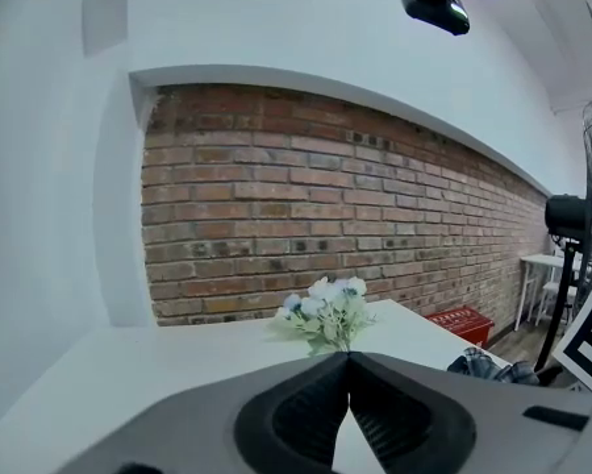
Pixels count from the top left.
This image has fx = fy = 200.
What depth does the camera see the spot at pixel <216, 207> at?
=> The spot at pixel <216, 207> sits about 627 millimeters away.
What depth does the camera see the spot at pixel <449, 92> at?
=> The spot at pixel <449, 92> sits about 614 millimeters away.
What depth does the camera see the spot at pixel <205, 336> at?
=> The spot at pixel <205, 336> sits about 381 millimeters away.
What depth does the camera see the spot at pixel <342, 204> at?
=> The spot at pixel <342, 204> sits about 703 millimeters away.
